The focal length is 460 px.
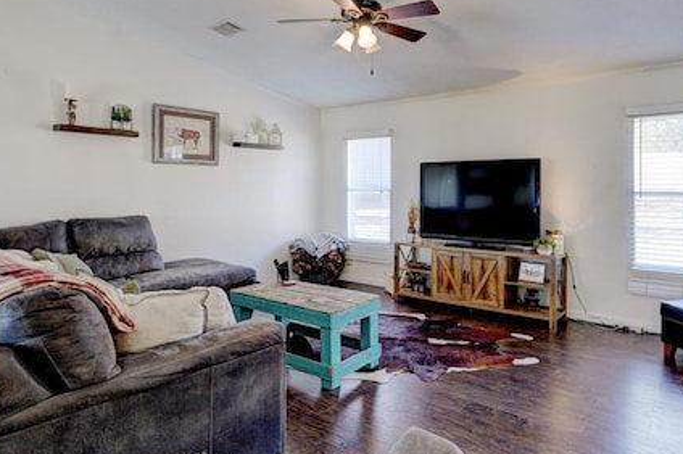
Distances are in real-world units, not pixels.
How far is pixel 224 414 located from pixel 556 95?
13.2 feet

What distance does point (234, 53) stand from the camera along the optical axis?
4793mm

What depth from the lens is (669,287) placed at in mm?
3704

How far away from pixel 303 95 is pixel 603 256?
394 cm

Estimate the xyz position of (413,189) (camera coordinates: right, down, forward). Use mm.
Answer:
(892, -472, 5466)

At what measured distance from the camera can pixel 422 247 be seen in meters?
4.90

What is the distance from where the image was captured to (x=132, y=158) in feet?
15.8

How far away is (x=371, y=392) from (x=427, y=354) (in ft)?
2.34

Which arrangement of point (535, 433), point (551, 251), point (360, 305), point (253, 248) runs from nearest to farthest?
point (535, 433) < point (360, 305) < point (551, 251) < point (253, 248)

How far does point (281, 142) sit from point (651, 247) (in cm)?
429

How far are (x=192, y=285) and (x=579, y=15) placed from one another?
12.5 ft

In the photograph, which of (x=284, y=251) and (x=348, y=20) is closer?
(x=348, y=20)

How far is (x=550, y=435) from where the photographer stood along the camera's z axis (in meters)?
2.40

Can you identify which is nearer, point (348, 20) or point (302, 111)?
point (348, 20)

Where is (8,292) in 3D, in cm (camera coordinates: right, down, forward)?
(-103, 19, 159)

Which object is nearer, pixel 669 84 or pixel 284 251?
pixel 669 84

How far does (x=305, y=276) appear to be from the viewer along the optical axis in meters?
5.95

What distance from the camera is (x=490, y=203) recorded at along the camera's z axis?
4.53m

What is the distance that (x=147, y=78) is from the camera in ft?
15.8

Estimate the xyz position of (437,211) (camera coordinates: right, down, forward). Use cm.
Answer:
(108, -18, 498)

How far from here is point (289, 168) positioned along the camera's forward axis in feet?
20.0

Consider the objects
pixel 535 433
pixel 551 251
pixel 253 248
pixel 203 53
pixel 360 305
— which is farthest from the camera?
pixel 253 248

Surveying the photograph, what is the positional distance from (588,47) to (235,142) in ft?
12.7
